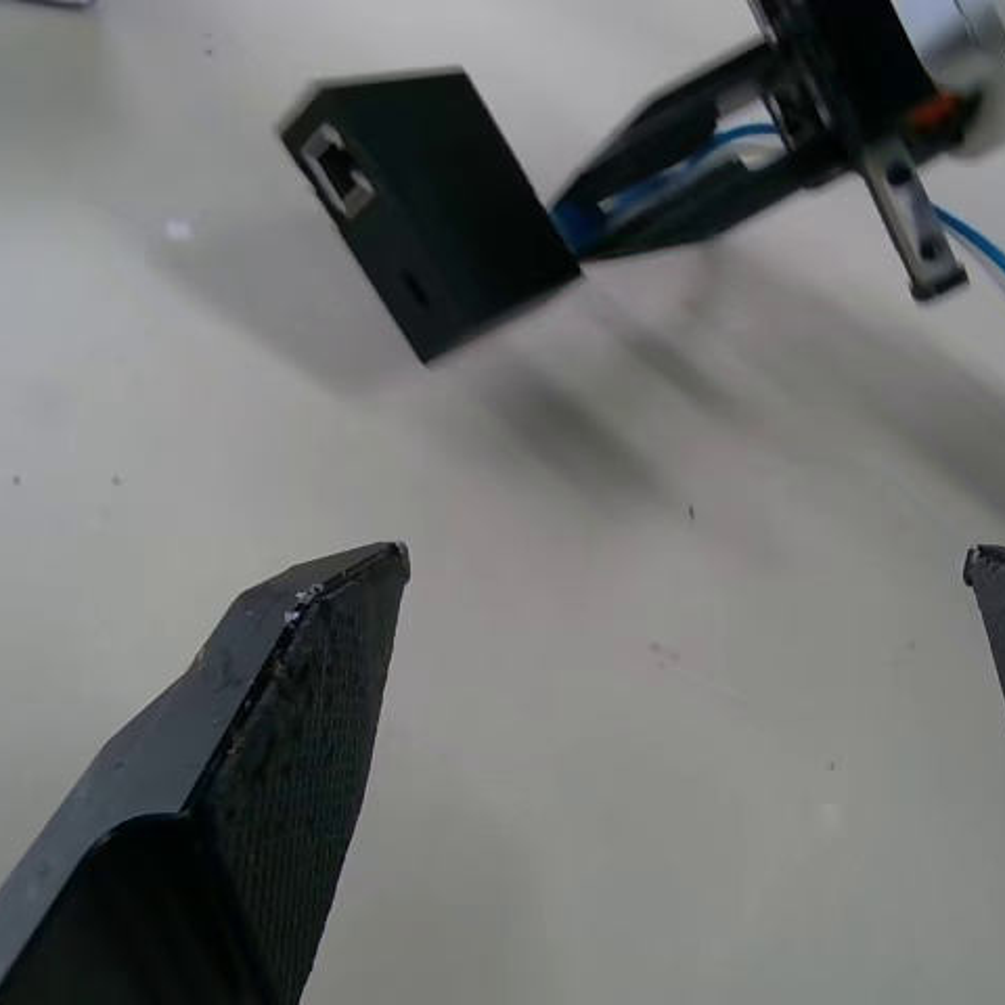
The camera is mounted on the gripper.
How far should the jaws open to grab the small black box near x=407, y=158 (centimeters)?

about 4.6 cm

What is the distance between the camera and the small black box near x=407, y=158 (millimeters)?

about 180 mm

